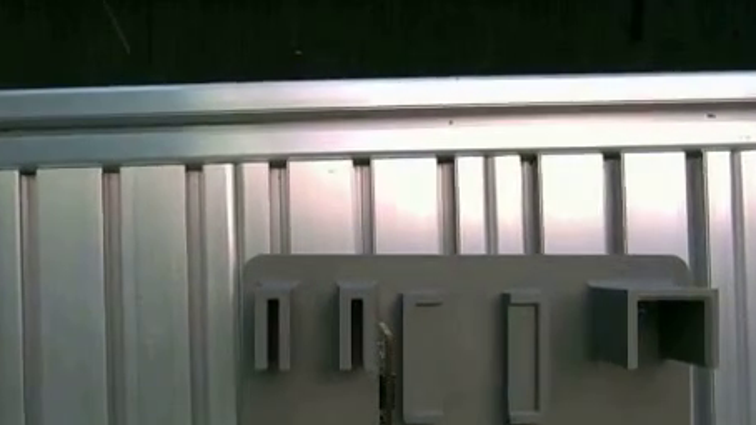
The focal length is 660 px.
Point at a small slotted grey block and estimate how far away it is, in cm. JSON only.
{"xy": [273, 294], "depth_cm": 28.4}
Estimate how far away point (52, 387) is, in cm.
30.9
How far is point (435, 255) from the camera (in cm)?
30.5
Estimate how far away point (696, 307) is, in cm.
27.4
